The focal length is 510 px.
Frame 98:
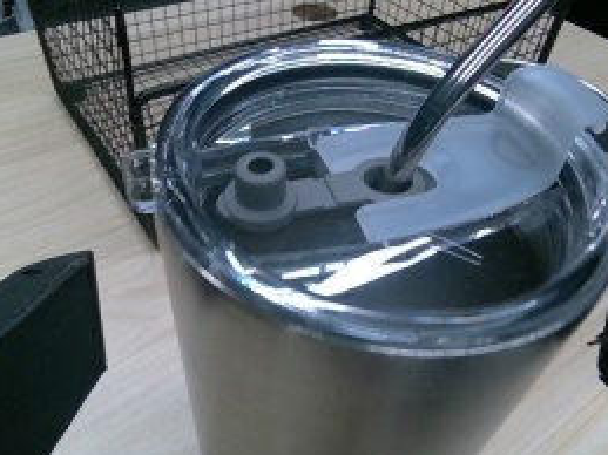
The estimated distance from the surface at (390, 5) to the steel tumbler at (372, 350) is 59.0 cm.
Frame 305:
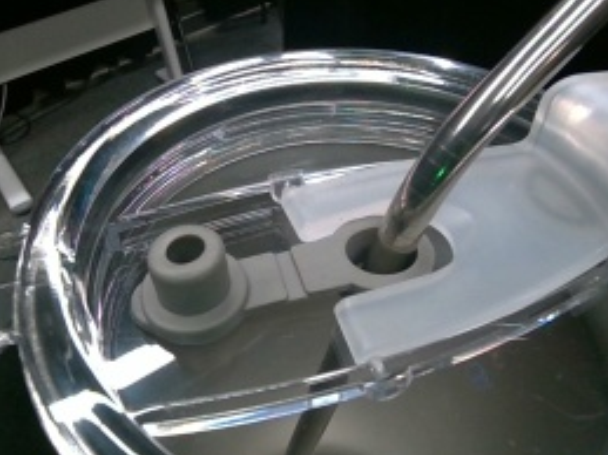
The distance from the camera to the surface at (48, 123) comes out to 199.7 cm.
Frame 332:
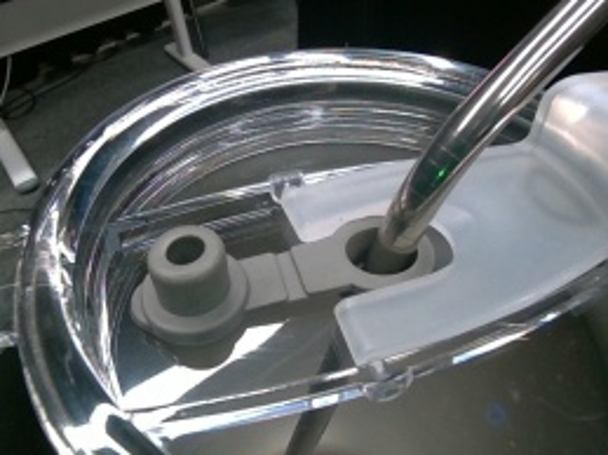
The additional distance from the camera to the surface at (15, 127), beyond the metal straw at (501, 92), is 174.2 cm.
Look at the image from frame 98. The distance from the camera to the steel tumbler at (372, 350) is 7.4 cm.
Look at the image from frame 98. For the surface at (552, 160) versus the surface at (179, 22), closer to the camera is the surface at (552, 160).
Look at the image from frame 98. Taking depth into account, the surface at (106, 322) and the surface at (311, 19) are 40.8 cm apart.
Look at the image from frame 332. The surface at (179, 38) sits 201.1 cm from the camera.
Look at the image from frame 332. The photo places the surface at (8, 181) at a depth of 159.6 cm.
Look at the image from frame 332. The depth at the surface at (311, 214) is 9.4 cm.
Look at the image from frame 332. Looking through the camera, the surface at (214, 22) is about 231.9 cm away.
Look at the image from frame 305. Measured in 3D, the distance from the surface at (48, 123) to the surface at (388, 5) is 151.2 cm.
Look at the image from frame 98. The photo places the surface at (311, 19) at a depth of 54.6 cm.
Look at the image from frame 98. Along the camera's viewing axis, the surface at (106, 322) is 25.8 cm out.
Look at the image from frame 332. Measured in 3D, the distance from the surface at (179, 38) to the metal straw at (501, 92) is 213.3 cm.
